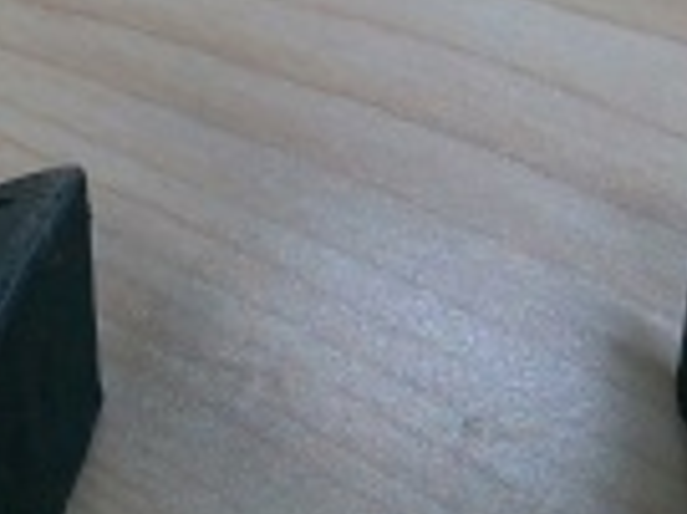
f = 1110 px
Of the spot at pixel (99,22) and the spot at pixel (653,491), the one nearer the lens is the spot at pixel (653,491).
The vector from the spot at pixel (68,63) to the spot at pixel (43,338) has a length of 5.8 cm.
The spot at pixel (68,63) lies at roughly 12.4 cm from the camera.
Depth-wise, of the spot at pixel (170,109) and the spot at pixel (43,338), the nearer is the spot at pixel (43,338).
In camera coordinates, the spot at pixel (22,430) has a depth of 6.9 cm.
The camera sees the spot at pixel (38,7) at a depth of 12.7 cm.
